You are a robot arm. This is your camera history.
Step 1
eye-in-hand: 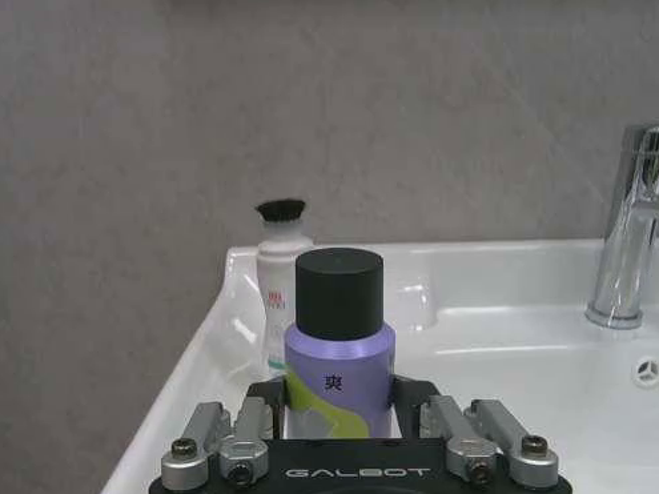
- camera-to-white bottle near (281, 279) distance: 33 centimetres
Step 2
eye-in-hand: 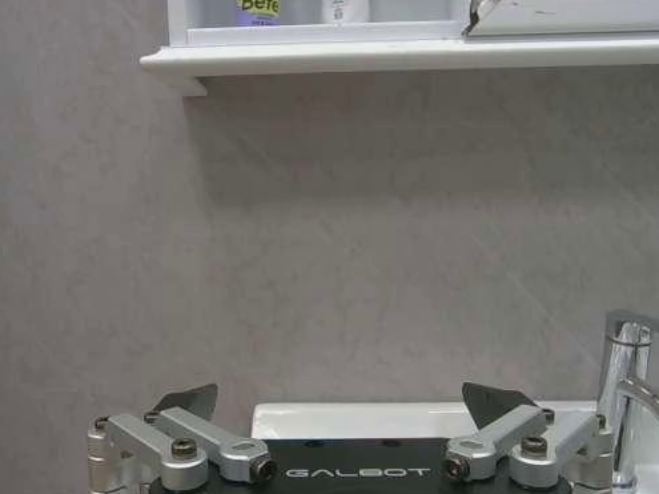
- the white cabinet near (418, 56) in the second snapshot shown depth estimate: 47 centimetres
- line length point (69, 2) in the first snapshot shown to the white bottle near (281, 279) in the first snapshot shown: 38 centimetres
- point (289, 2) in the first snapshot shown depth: 51 centimetres
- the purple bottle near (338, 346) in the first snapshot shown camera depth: 19 centimetres
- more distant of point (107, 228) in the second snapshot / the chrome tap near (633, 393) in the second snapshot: Point (107, 228) in the second snapshot
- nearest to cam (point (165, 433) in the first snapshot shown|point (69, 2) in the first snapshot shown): Point (165, 433) in the first snapshot shown
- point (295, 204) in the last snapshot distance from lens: 60 centimetres
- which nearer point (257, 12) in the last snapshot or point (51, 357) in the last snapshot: Point (257, 12) in the last snapshot
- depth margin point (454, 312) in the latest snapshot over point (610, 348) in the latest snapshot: 10 centimetres
